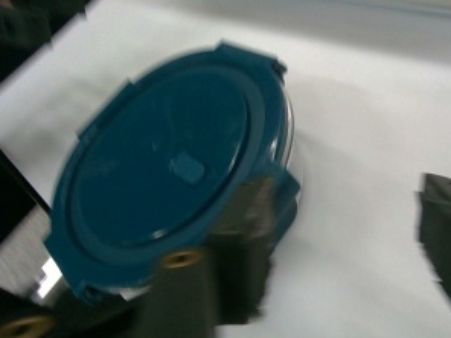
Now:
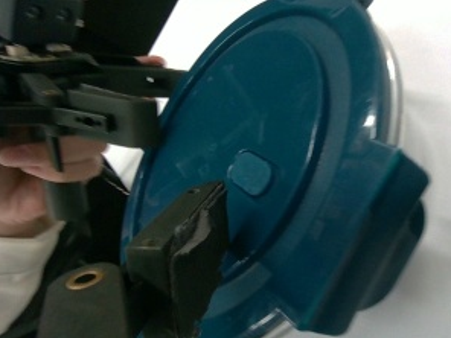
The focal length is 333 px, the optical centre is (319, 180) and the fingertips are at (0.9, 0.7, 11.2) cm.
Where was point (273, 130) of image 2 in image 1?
[206, 144]
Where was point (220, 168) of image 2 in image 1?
[160, 164]
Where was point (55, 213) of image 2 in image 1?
out of view
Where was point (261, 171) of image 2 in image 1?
[197, 169]
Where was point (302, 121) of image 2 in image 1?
[231, 140]
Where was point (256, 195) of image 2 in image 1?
[193, 185]
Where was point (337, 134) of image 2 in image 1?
[252, 152]
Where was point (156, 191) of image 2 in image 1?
[92, 170]
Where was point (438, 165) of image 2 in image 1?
[313, 183]
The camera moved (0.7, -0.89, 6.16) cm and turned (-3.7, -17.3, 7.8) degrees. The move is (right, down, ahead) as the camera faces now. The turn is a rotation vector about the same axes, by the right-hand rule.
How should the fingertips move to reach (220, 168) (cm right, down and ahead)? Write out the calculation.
Match in image 1: (160, 164)
Lens distortion: small
With the camera's turn undone = (160, 164) rotated by (3.7, 17.3, -7.8) degrees = (268, 158)
Shift in x = 268 - 220 = 48 px
Pixels from centre = 268 - 319 = -51 px
Depth = (focal length × move right - pixels from centre × move ahead) / shift = (333 × 0.7 - (-51) × 6.16) / 48 = (233.1 - (-314.16)) / 48 = 547.26 / 48 = 11.4 cm
Right of the camera = (x - centre x) × depth / focal length = (220 - 319) × 11.4 / 333 = -3.4 cm
Down from the camera = (y - centre y) × depth / focal length = (168 - 180) × 11.4 / 333 = -0.4 cm
Offset = (right, down, depth) - fingertips = (-3.4, -0.4, 11.4) - (0.9, 0.7, 11.2) = (-4.3, -1.1, 0.2) cm
Is that point where the fingertips would close? maybe
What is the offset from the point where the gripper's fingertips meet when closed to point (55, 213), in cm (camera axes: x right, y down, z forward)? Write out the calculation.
Match in image 1: out of view, so can't triangulate
Depth by eye ≈ 21.3 cm
Right of the camera ≈ -17.1 cm
Down from the camera ≈ 2.2 cm
Offset = (right, down, depth) - fingertips = (-17.1, 2.2, 21.3) - (0.9, 0.7, 11.2) = (-18.0, 1.5, 10.1) cm
Is that point where the fingertips would close? no
